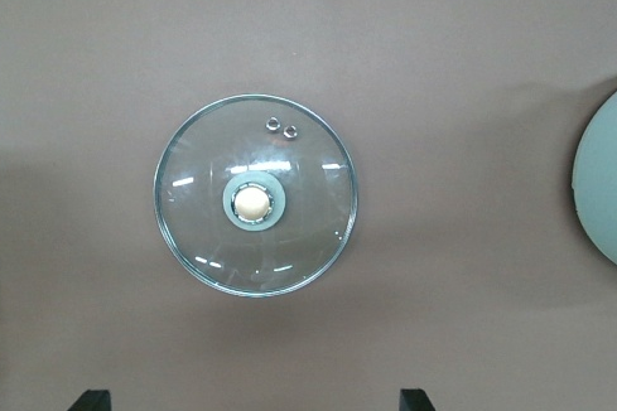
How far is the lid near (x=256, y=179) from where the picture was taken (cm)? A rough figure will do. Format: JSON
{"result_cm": 56}
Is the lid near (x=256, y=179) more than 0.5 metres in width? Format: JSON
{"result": false}
